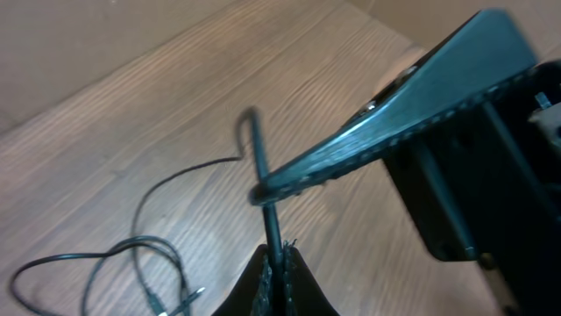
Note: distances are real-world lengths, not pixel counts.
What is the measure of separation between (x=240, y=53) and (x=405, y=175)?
52.7cm

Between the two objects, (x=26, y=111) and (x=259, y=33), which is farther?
(x=259, y=33)

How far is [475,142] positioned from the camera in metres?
0.098

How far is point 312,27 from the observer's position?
26.37 inches

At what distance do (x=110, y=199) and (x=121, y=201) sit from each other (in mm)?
14

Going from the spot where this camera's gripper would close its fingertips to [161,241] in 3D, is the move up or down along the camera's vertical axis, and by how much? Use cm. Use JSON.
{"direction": "down", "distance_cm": 7.7}

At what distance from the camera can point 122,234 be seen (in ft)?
1.218

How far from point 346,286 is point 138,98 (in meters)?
0.440

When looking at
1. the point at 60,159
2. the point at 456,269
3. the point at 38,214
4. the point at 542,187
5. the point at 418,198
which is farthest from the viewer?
the point at 456,269

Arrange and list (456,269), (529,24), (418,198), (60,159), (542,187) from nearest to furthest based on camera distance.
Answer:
(542,187) → (418,198) → (60,159) → (456,269) → (529,24)

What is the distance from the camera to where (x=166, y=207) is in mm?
400

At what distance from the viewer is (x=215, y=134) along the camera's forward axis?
47.4 centimetres

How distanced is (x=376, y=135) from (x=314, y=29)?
0.674m

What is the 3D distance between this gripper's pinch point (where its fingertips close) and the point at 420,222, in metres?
0.064

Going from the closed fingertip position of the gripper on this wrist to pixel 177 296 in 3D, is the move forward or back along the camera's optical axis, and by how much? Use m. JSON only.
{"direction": "forward", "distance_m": 0.256}

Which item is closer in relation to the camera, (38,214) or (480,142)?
(480,142)

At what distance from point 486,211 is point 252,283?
0.088 m

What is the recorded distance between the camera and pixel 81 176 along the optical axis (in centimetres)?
39.5

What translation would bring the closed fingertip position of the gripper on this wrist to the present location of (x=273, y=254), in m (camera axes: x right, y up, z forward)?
(-0.002, 0.005, -0.010)

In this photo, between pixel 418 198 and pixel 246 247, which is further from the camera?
pixel 246 247

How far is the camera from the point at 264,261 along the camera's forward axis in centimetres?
8.0

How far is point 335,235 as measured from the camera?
0.434 meters

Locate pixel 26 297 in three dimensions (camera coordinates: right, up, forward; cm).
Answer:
(-28.8, -15.7, 32.0)

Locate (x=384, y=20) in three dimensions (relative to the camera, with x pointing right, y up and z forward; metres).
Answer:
(0.271, 0.362, 0.744)

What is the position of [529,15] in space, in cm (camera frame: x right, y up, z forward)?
(50.3, 28.9, 57.3)

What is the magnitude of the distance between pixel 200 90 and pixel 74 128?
0.202m

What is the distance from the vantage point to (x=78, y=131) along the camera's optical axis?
0.425 metres
